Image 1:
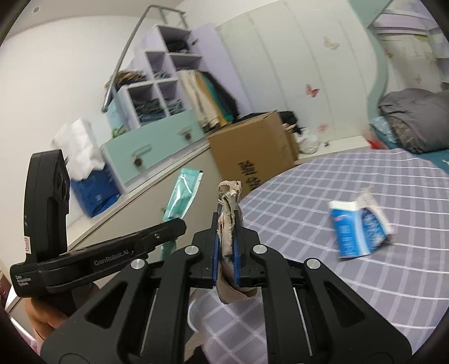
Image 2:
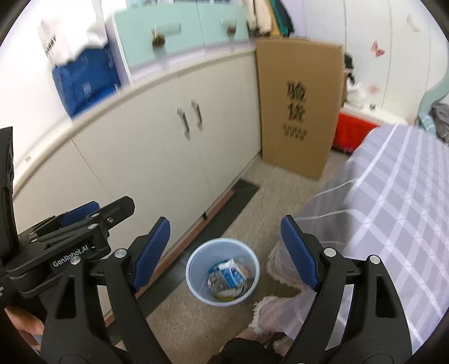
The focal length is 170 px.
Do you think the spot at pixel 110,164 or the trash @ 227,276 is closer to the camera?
The spot at pixel 110,164

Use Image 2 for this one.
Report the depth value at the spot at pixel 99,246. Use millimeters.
About 84 millimeters

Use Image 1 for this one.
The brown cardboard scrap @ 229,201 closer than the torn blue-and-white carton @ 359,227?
Yes

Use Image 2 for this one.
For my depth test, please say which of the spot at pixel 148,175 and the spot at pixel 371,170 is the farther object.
The spot at pixel 148,175

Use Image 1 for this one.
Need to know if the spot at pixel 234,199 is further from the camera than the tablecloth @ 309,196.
No

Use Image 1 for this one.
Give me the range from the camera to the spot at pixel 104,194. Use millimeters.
About 730 millimeters

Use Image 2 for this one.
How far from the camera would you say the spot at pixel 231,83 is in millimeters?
About 716 millimeters

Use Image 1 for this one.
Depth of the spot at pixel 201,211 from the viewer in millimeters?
About 1064 millimeters

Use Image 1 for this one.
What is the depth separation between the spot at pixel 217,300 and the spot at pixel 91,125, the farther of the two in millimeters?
About 730 millimeters

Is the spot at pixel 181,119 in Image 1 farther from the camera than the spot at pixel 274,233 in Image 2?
Yes

